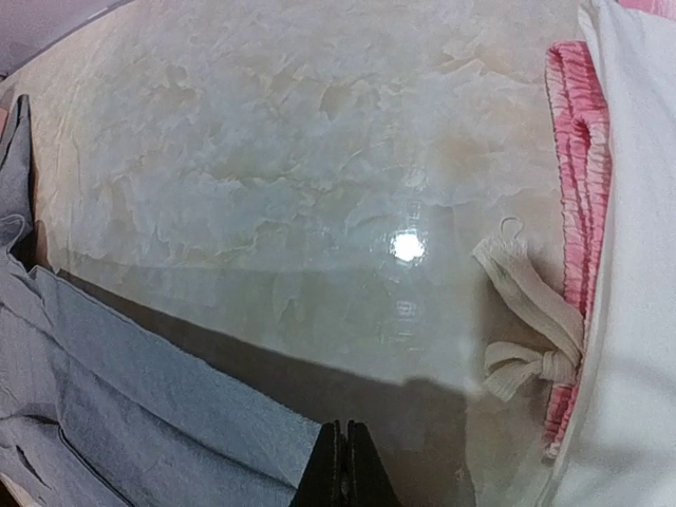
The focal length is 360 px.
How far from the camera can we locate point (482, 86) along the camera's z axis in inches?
6.11

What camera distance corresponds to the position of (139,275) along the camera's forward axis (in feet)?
0.717

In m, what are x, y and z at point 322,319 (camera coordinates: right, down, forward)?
(-0.008, 0.033, 0.174)

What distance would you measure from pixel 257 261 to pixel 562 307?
0.148 metres

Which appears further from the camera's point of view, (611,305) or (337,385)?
(337,385)

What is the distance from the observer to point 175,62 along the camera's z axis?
225 millimetres

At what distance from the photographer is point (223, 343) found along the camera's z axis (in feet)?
0.631

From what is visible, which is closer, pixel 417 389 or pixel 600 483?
pixel 600 483

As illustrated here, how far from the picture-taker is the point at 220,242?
19.7 cm

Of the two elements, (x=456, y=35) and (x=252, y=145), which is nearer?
(x=456, y=35)

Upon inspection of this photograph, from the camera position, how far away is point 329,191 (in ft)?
0.583

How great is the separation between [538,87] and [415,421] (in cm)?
17.3

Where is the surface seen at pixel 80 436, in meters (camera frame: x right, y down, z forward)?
(-0.218, 0.155, 0.221)

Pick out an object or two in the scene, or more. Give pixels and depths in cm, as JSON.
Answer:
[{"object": "grey cloth", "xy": [128, 401], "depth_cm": 21.1}, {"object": "white drawstring", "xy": [528, 317], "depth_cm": 13.4}]

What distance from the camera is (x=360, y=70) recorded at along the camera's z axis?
0.579ft

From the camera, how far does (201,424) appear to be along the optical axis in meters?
0.190

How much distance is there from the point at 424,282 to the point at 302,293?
0.197 feet

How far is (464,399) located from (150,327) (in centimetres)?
19.4
